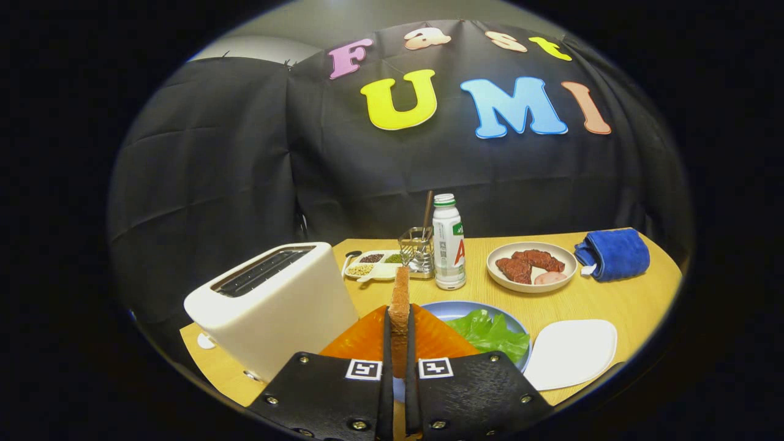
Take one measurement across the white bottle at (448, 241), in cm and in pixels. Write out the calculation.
Physical size ≈ 5.6 cm
Edge pixels: (433, 242), (463, 241)
Size in the image = √((463 - 433)² + (242 - 241)²) = 30 px
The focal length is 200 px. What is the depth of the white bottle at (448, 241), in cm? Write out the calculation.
Depth = focal length · physical size / size in the image = 200 · 5.6 / 30 = 37.3 cm
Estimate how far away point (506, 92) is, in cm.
48.9
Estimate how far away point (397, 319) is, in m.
0.12
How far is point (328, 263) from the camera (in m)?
0.23
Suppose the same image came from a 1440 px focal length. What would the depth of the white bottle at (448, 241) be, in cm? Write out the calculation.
Depth = focal length · physical size / size in the image = 1440 · 5.6 / 30 = 268.8 cm
